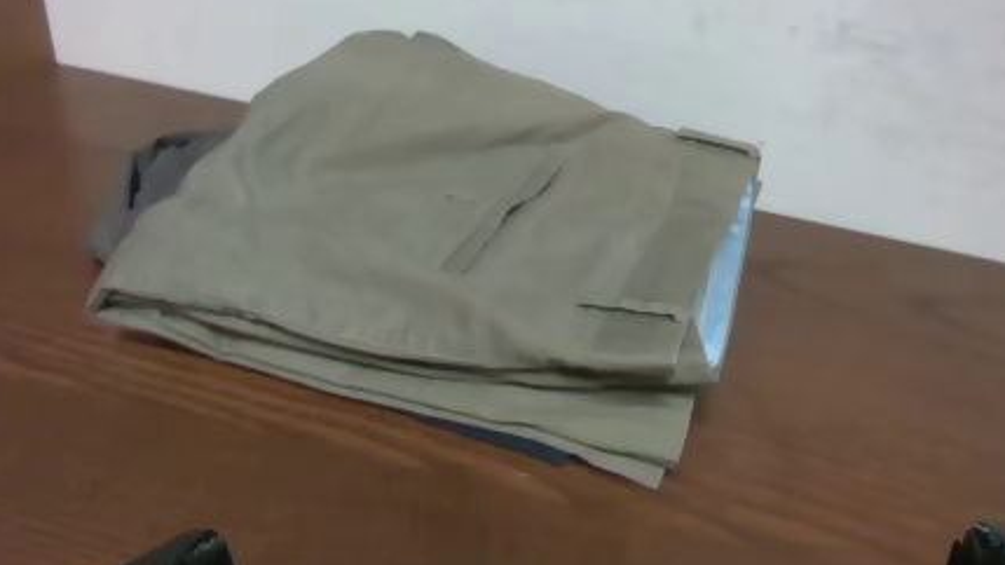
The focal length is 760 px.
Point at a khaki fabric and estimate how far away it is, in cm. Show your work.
Location: (429, 249)
Edges: (202, 161), (696, 306)
Apparent size = √((696 - 202)² + (306 - 161)²) = 515 px
Actual size ≈ 26.3 cm
Depth = focal length · actual size / apparent size = 760 · 26.3 / 515 = 38.8 cm
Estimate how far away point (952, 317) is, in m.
0.509
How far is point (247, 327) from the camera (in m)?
0.338
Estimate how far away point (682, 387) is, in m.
0.335
